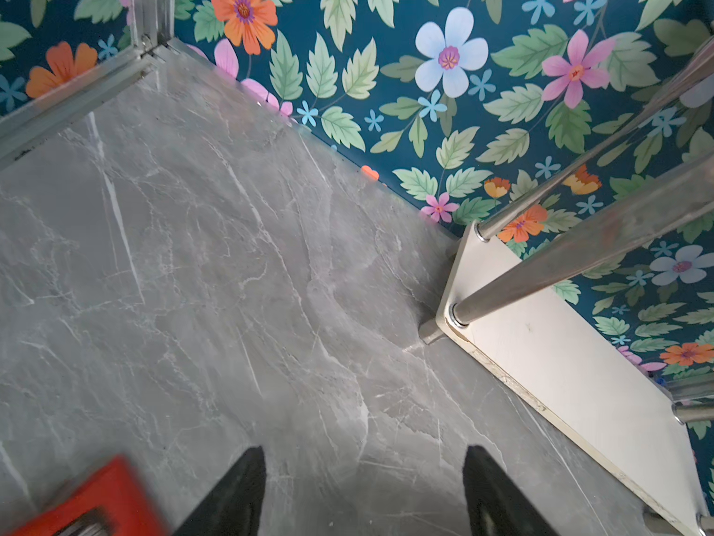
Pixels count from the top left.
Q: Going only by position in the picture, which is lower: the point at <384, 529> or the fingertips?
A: the point at <384, 529>
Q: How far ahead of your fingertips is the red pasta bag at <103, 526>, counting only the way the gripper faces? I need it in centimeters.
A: 5.2 centimeters
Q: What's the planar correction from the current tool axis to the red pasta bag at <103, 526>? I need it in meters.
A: 0.174 meters left and 0.135 meters down
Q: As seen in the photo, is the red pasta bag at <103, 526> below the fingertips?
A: yes
